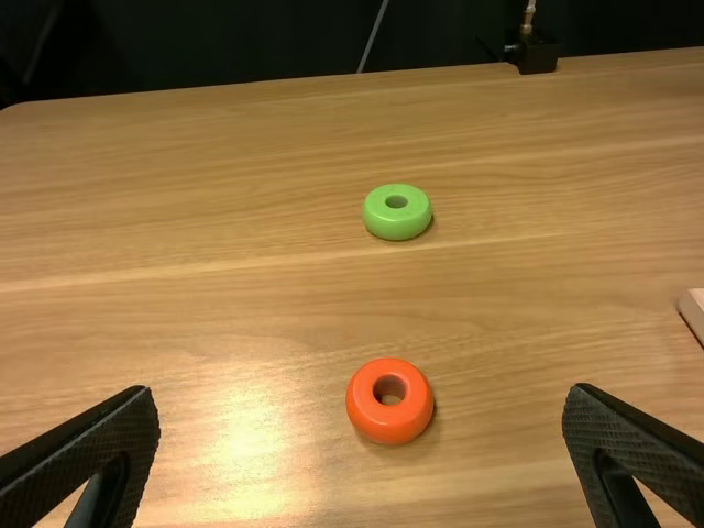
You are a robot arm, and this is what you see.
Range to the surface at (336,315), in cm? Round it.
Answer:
27 centimeters
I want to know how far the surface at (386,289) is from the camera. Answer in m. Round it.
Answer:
0.29 meters
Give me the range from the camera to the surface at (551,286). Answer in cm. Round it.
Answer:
28 centimeters
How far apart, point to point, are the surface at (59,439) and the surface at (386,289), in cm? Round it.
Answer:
23 centimeters
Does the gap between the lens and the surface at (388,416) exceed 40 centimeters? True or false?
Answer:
false
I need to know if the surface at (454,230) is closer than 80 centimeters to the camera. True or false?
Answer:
true
